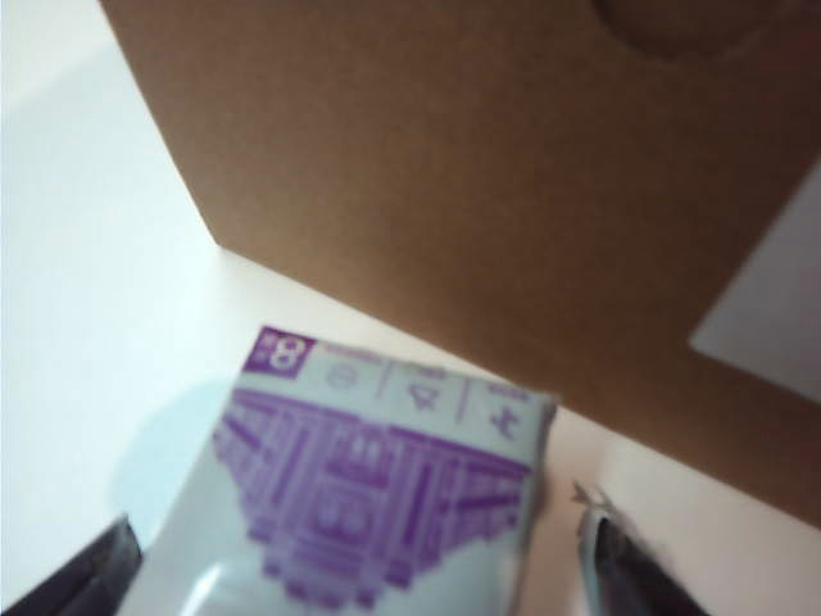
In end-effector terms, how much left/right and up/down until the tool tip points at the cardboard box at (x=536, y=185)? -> Right: 0.025 m, up: 0.055 m
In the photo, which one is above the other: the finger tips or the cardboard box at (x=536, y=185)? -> The cardboard box at (x=536, y=185)
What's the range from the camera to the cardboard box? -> Approx. 0.080 m
